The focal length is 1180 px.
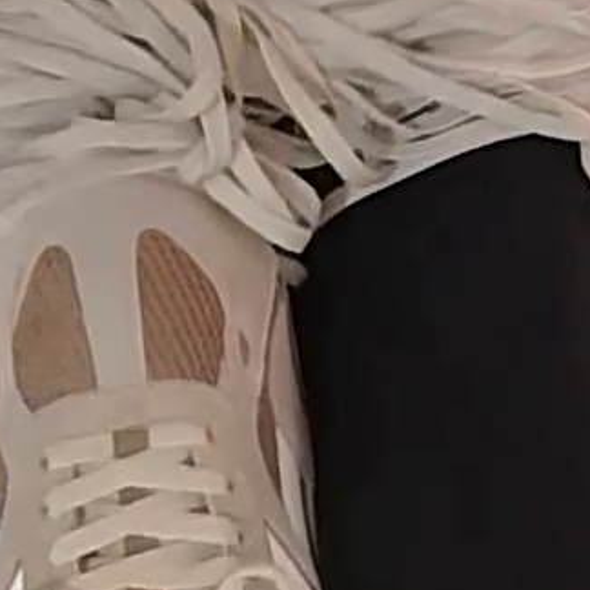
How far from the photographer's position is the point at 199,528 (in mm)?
357

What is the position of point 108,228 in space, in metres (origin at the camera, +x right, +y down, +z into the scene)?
(-0.057, -0.020, 0.363)

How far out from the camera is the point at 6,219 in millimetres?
369

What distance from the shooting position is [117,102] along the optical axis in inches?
15.05

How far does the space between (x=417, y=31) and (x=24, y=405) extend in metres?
0.175

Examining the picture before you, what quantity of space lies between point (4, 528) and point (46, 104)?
0.135 m

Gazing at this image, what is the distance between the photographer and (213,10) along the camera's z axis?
37.0cm

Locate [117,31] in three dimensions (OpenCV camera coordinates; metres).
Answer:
(-0.056, -0.083, 0.371)

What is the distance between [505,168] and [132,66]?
129mm

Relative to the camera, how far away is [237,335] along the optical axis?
1.250 ft

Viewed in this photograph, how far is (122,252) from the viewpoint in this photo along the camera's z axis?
1.192 ft

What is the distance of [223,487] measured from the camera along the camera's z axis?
14.21 inches

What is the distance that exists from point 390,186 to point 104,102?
0.101 meters

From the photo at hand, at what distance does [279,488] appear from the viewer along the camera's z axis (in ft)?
1.252

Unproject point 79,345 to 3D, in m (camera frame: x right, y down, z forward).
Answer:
(-0.066, 0.015, 0.362)

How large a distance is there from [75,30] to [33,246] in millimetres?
71

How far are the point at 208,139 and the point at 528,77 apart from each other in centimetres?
10.9

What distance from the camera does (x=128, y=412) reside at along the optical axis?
1.182 ft
